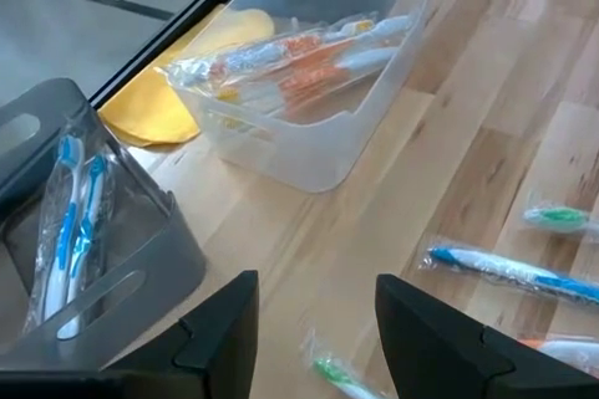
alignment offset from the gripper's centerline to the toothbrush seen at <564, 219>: Right: 16.8 cm / down: 2.6 cm.
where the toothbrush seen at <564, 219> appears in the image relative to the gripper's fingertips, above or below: Above.
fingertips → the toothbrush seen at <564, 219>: 22.2 cm.
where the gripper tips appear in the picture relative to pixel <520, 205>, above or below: Below.
